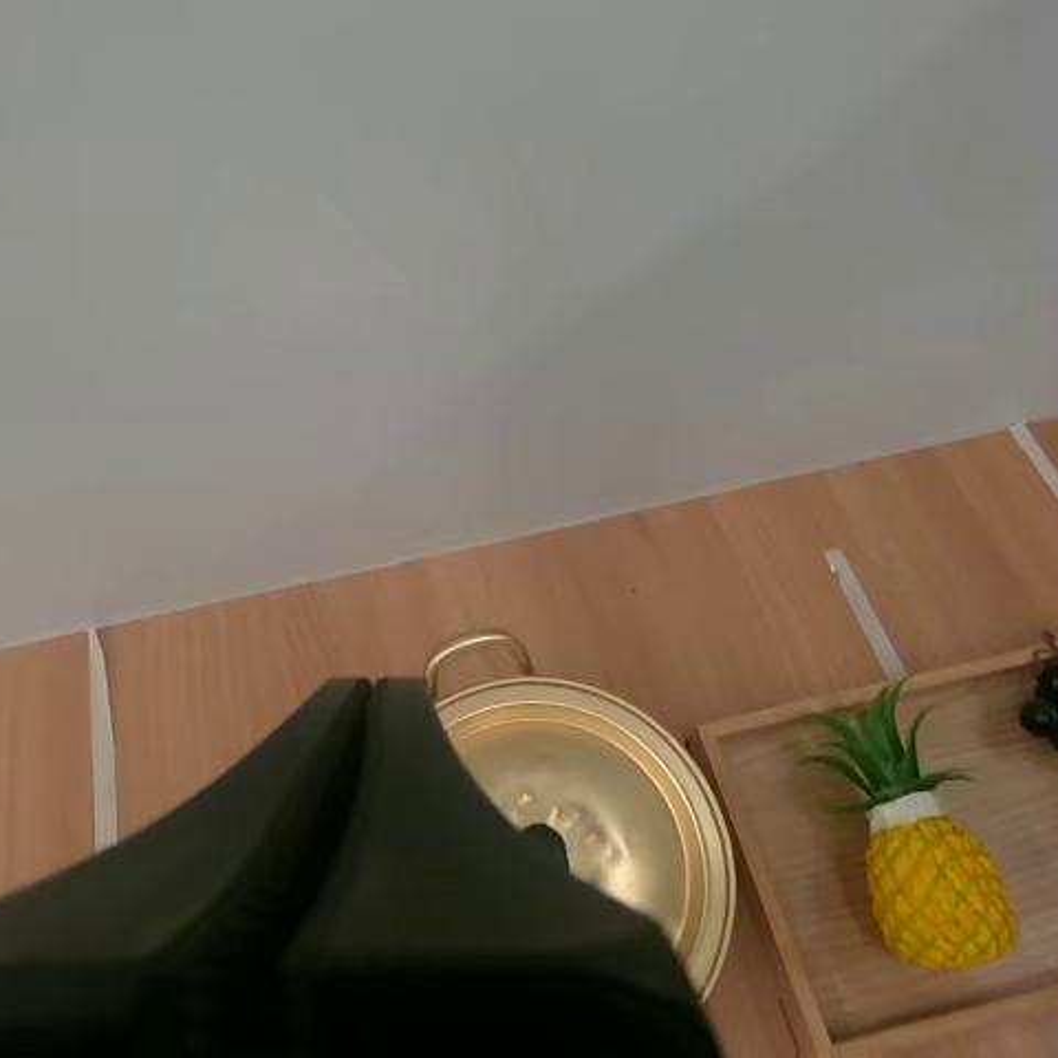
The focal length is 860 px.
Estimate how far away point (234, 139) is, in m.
0.269
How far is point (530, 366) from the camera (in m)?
0.403
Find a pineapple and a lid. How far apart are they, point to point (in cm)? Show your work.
Pineapple: at (940, 902), depth ≈ 37.0 cm
Lid: at (563, 754), depth ≈ 40.1 cm
Offset in the image plane ≈ 17.1 cm
Depth offset = 40.1 − 37.0 = 3.1 cm
Total distance = √(offset in the image plane² + depth offset²) = √(17.1² + 3.1²) = 17.4 cm
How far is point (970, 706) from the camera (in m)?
0.471
